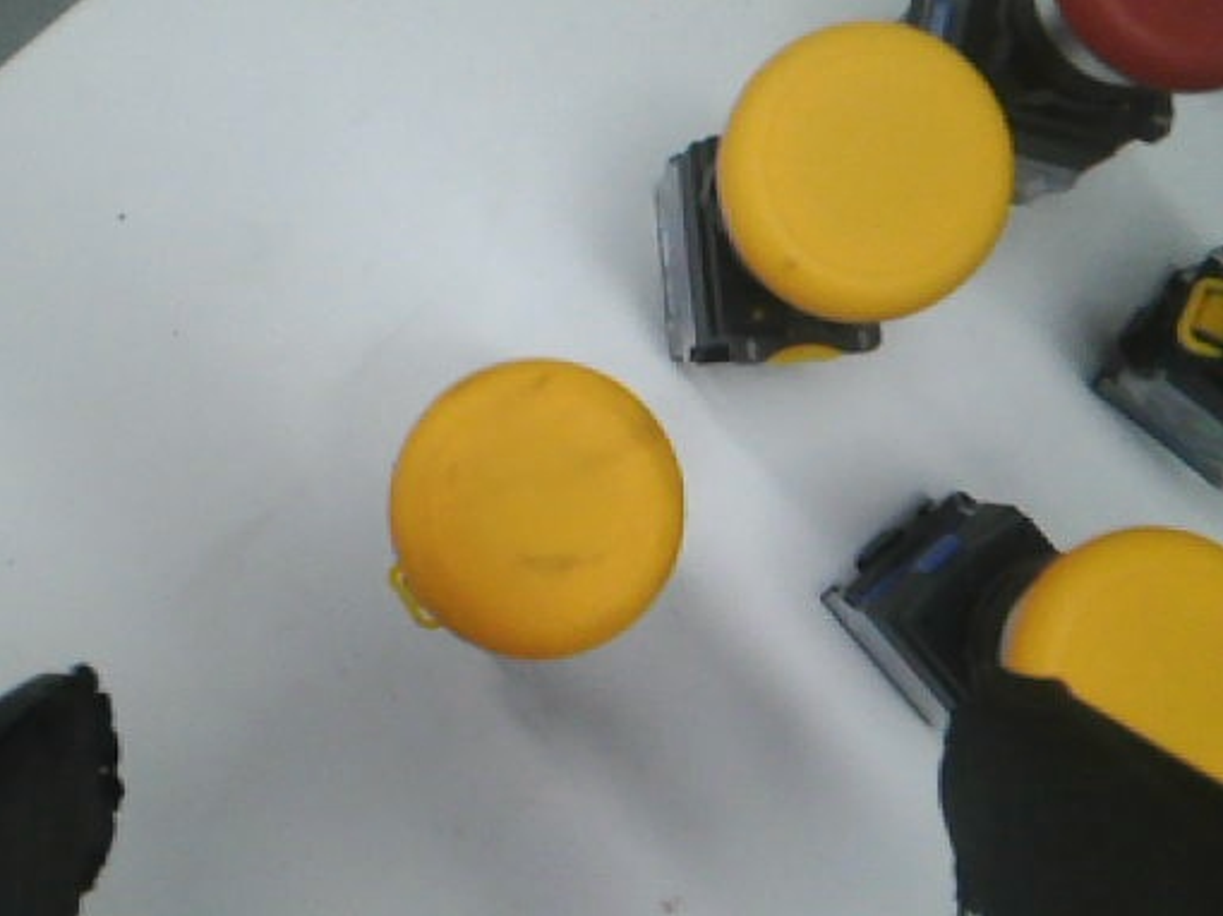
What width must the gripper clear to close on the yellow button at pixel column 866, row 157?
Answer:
approximately 4 centimeters
